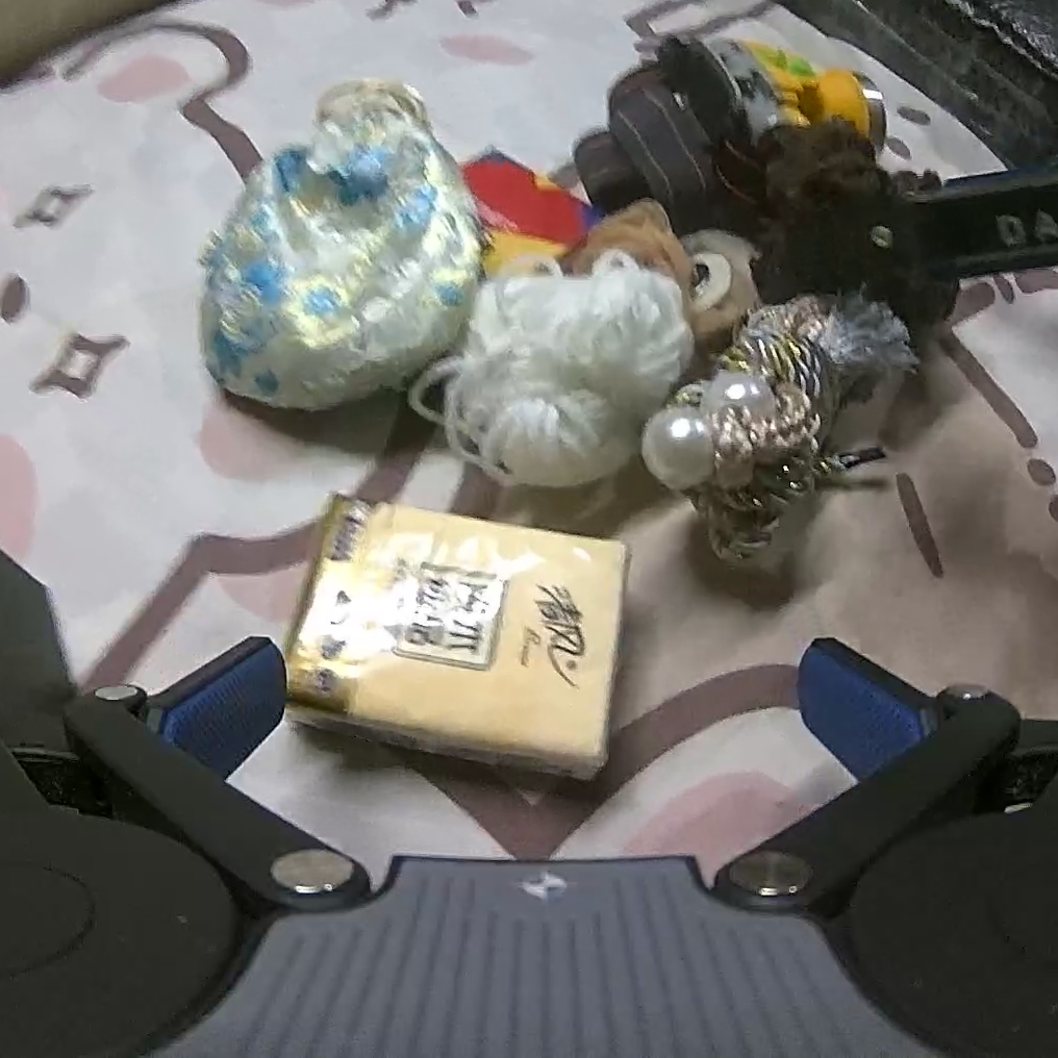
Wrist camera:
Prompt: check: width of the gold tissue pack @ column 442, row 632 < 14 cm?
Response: Yes

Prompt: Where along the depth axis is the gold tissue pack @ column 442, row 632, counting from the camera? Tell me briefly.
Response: I'd estimate 16.3 cm.

